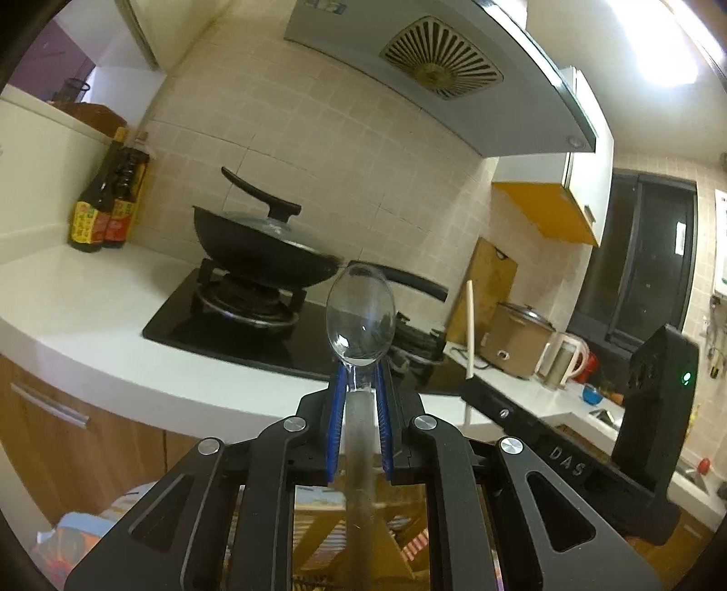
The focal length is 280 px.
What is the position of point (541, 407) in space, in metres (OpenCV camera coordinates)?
(0.503, 0.297, 0.633)

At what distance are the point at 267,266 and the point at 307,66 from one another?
2.344 feet

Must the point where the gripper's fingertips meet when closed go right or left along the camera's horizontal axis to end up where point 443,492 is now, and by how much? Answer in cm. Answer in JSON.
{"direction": "right", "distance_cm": 1.7}

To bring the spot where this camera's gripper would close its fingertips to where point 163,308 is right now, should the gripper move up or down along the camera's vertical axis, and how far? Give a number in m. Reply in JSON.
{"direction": "up", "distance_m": 0.024}

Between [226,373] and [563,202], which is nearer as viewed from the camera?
[226,373]

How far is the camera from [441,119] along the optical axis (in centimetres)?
84.6

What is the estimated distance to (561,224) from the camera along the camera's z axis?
1.03 m

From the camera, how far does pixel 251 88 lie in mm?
599

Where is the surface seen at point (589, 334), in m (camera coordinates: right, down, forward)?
(1.281, 0.186, 1.197)

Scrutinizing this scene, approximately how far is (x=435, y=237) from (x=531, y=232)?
2.151 ft

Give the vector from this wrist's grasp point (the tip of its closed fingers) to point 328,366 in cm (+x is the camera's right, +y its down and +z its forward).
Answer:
(-5.3, 6.3, 28.5)

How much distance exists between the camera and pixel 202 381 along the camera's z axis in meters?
0.25

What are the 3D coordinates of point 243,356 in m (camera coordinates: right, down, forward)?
(-0.156, 0.071, 0.336)

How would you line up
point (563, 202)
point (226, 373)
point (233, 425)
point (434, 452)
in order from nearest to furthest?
1. point (434, 452)
2. point (233, 425)
3. point (226, 373)
4. point (563, 202)

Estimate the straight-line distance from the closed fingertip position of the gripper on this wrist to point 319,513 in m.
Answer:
0.10

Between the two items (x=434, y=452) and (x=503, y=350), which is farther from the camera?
(x=503, y=350)

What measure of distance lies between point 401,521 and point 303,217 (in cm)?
78.6

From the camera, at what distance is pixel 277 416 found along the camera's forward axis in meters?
0.26

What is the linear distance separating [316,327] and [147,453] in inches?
16.26

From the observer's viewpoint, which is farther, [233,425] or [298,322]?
[298,322]

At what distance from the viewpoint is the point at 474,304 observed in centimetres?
112.5

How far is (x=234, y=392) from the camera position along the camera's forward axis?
0.26 meters

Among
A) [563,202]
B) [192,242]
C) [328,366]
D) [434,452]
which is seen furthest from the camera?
[563,202]

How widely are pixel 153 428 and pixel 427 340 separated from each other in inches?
24.34

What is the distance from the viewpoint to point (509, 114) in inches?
25.20

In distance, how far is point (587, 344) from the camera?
118.1 cm

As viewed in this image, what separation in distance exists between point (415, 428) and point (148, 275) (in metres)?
0.59
